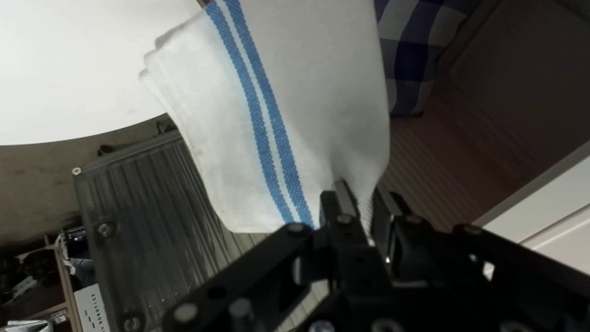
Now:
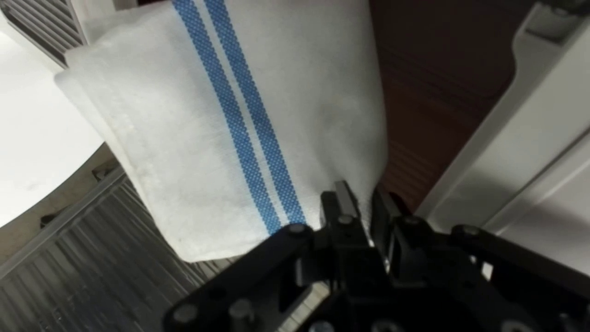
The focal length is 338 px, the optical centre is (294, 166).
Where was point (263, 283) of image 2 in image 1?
on the gripper
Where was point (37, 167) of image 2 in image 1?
[143, 97]
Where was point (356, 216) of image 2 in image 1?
on the gripper
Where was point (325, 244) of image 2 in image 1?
on the gripper
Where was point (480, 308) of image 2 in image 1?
on the gripper
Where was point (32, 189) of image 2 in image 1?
[131, 114]
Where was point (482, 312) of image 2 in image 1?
on the gripper
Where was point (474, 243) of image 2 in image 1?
on the gripper
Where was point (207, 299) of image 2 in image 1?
on the gripper
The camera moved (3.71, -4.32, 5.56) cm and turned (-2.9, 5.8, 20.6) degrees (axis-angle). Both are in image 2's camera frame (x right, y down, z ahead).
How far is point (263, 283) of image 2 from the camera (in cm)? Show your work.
Same point in image 1: it moves with the camera, so can't triangulate
Depth by eye ≈ 9.6 cm
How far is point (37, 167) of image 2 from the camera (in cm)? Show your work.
Same point in image 1: (143, 97)
Lens distortion: small
Without the rotation = (143, 97) rotated by (2.9, -5.8, -20.6) degrees = (80, 143)
Shift in x = 80 - 37 = 43 px
Pixels from centre = 80 - 294 = -214 px
Depth = (focal length · move right - pixels from centre · move ahead) / shift = (338 · 3.71 - (-214) · 5.56) / 43 = (1253.98 - (-1189.84)) / 43 = 2443.82 / 43 = 56.8 cm
